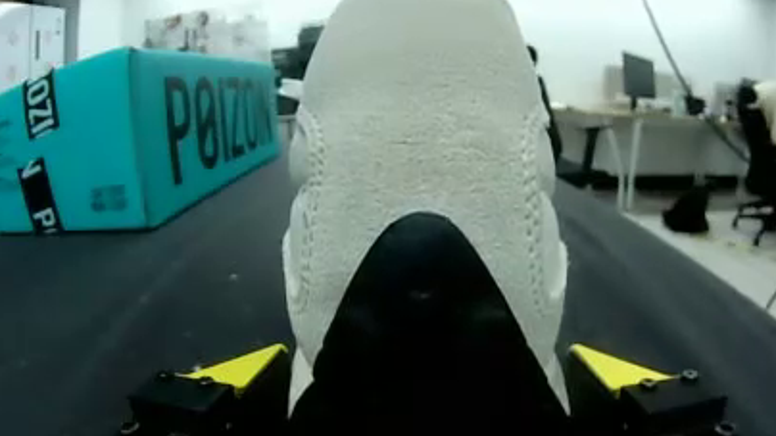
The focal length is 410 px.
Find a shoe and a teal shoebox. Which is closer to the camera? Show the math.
Shoe: pixel (421, 118), depth ≈ 7.3 cm
Teal shoebox: pixel (114, 141), depth ≈ 26.0 cm
Compare the depths: 7.3 < 26.0
Closer: shoe
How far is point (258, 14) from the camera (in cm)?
282.9
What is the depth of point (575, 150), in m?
2.963
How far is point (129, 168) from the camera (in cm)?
26.8
